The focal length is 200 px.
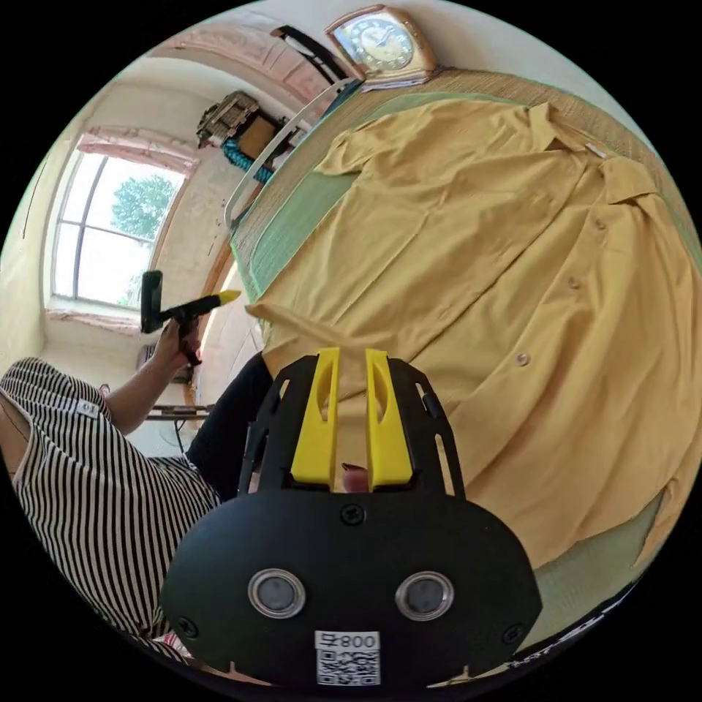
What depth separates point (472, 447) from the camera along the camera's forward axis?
15.0cm

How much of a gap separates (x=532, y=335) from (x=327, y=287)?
0.807 feet

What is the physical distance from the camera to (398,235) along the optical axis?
0.723 feet

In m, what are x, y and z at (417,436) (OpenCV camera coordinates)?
(0.023, 0.030, 0.070)

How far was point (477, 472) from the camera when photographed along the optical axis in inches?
5.49

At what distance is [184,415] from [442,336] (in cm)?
109.6

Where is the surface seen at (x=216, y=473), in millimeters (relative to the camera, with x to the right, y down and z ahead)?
(-267, 226, 303)

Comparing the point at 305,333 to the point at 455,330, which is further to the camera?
the point at 305,333

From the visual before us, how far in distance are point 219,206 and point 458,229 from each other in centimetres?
275.9

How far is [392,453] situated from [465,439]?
13.0 cm

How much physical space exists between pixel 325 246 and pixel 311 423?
29.2 cm

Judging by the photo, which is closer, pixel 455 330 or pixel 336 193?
pixel 455 330

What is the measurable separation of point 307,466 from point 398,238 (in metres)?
0.248

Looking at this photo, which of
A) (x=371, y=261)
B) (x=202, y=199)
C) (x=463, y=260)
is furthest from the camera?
(x=202, y=199)

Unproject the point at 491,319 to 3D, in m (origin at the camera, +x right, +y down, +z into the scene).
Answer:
(0.123, -0.033, 0.159)

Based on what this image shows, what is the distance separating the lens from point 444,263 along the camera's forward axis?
0.187 meters

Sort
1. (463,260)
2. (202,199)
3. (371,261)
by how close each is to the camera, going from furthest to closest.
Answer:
(202,199)
(371,261)
(463,260)

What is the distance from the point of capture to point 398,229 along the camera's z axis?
0.221 metres

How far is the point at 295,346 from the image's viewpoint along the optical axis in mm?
290

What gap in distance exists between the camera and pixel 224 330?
6.709 feet

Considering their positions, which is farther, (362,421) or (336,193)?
(336,193)

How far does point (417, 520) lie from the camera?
42 mm

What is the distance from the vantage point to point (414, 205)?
21.1 cm
